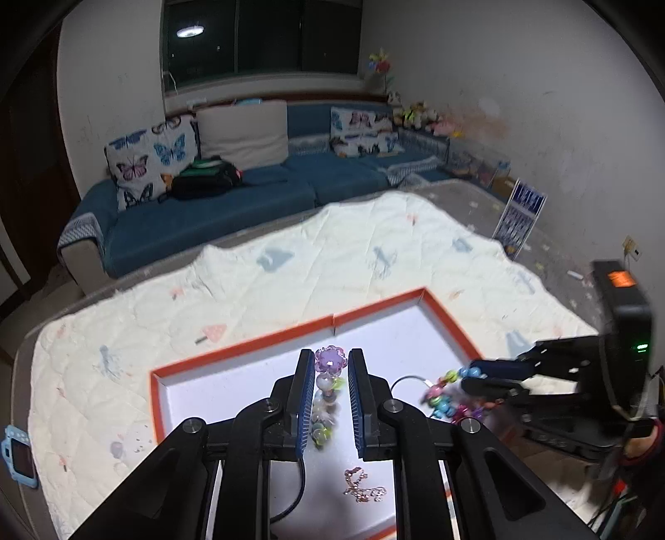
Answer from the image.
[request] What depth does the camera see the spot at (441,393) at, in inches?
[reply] Depth: 8.3 inches.
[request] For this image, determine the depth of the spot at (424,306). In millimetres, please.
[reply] Estimated at 286 millimetres.
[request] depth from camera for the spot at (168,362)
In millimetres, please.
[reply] About 220 millimetres from the camera.
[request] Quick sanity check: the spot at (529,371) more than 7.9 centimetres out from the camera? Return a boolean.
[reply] true
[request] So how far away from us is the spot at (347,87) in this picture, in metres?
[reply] The spot at (347,87) sits about 2.136 metres away.
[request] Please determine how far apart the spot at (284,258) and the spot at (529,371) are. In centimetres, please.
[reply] ~30.9 centimetres
